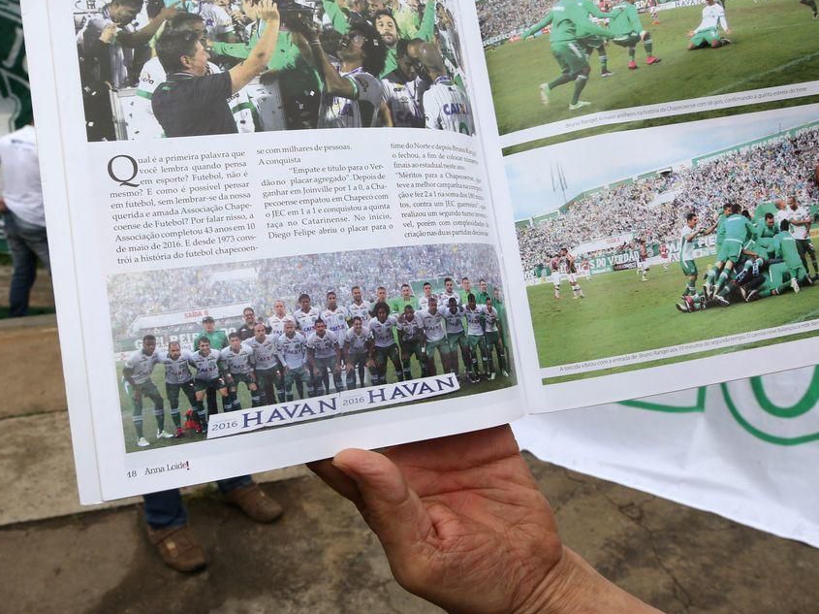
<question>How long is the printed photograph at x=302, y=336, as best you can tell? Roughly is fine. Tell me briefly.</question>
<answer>Around 7 inches long.</answer>
